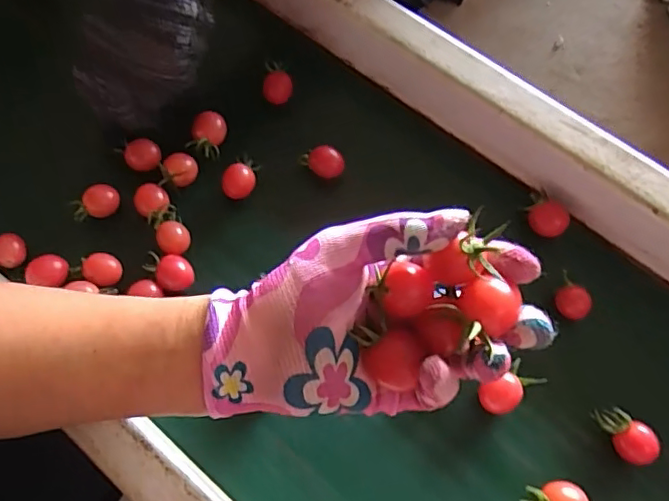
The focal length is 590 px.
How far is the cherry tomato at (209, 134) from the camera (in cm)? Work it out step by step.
Edges: (209, 110), (209, 158)
Actual span ≈ 3.6 cm
Span in the image = 158 − 110 = 48 px
Distance = focal length × actual span / span in the image = 590 × 3.6 / 48 = 44.2 cm
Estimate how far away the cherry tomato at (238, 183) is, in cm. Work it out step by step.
Edges: (238, 161), (238, 200)
Actual span ≈ 2.9 cm
Span in the image = 200 − 161 = 39 px
Distance = focal length × actual span / span in the image = 590 × 2.9 / 39 = 43.9 cm
